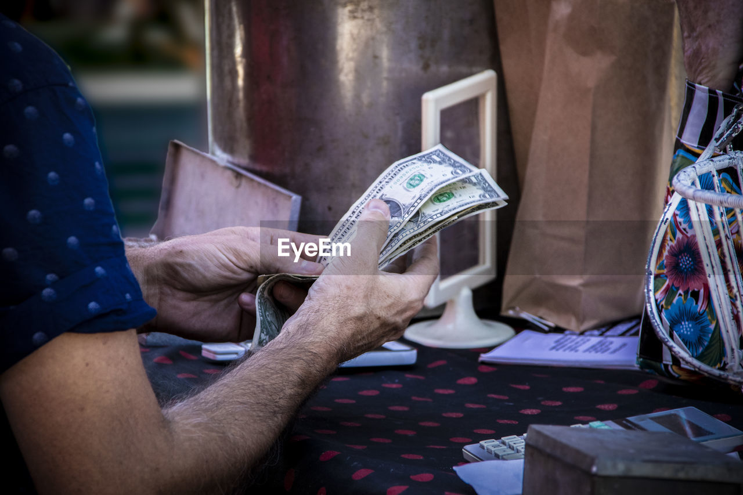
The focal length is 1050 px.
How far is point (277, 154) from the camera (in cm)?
83.5
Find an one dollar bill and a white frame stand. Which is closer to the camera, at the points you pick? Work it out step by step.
One dollar bill: at (411, 220), depth: about 60.2 cm
White frame stand: at (483, 273), depth: about 80.6 cm
Comparison: 60.2 < 80.6
Answer: one dollar bill
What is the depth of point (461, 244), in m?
0.839
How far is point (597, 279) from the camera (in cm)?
75.7
